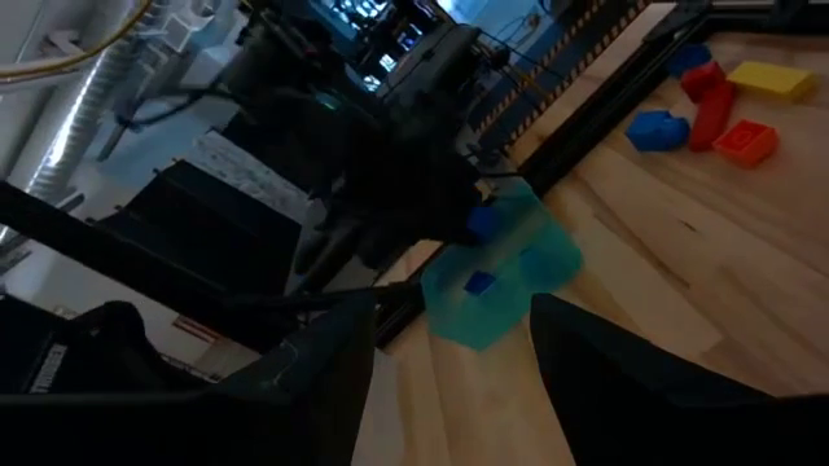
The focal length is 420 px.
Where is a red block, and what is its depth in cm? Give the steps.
Position in the image: (718, 101)
Edges: (697, 112), (727, 122)
Size in the image = √((727 − 697)² + (122 − 112)²) = 32 px
Real size ≈ 3.0 cm
Depth = focal length × real size ÷ size in the image = 420 × 3.0 ÷ 32 = 39.4 cm
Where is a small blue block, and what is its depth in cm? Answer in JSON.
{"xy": [487, 231], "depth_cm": 58.1}
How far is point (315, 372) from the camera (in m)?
0.06
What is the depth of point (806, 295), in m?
0.28
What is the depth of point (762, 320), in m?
0.29
